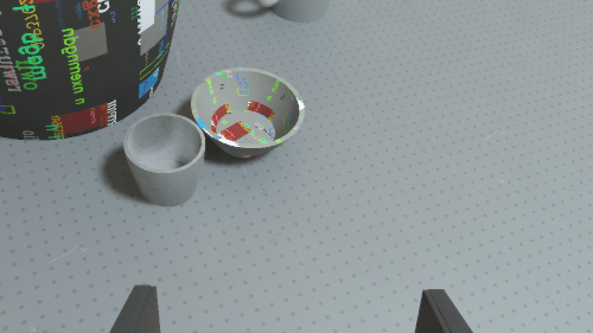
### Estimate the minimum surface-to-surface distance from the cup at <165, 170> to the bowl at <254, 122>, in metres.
0.009 metres

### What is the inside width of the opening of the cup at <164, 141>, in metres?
0.047 metres

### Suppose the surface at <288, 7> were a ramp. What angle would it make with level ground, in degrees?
83 degrees

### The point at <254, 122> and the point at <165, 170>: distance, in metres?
0.084 metres

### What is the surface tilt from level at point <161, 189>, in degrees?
83 degrees

